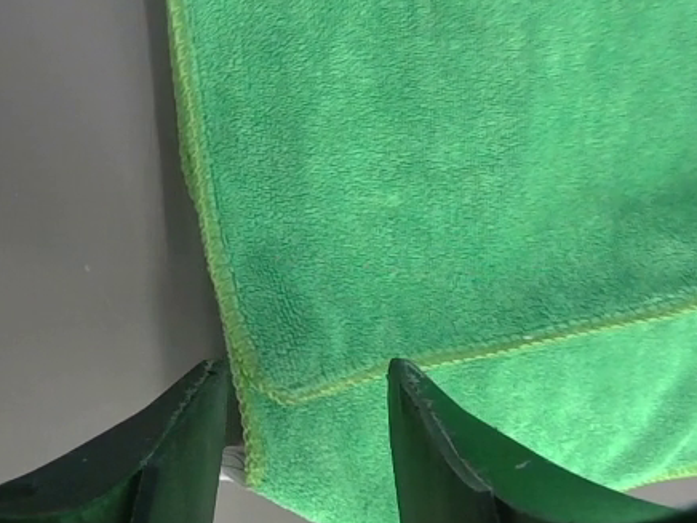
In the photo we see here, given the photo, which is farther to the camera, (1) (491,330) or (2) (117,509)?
(1) (491,330)

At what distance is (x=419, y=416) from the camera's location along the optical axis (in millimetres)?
107

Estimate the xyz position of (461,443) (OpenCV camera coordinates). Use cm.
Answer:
(1.7, 2.7, 9.3)

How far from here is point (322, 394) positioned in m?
0.18

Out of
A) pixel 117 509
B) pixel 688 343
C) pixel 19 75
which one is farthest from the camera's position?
pixel 688 343

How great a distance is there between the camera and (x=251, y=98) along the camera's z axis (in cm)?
15.9

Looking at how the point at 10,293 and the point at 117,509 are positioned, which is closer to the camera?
the point at 117,509

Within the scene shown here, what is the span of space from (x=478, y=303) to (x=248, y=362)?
0.08 metres

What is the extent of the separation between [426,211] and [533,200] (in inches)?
1.51

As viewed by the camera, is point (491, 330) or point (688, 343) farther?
point (688, 343)

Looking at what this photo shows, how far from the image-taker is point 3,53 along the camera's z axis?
0.447 ft

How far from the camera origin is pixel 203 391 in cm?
11.9

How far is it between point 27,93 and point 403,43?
96 millimetres

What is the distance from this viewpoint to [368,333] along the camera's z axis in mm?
188

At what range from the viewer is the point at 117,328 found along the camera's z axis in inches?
6.38

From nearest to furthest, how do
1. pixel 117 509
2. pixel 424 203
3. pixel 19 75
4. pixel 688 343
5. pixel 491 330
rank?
pixel 117 509 < pixel 19 75 < pixel 424 203 < pixel 491 330 < pixel 688 343

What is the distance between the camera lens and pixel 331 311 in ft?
0.59

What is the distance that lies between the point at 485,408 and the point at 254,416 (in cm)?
9.3

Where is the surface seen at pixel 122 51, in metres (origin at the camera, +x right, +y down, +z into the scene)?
(-0.054, -0.050, 0.147)

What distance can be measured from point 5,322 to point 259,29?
0.317 feet

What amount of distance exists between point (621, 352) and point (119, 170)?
0.635ft

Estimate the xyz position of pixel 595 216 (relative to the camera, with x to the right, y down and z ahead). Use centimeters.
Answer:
(8.2, -1.5, 21.6)

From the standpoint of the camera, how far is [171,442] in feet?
0.30
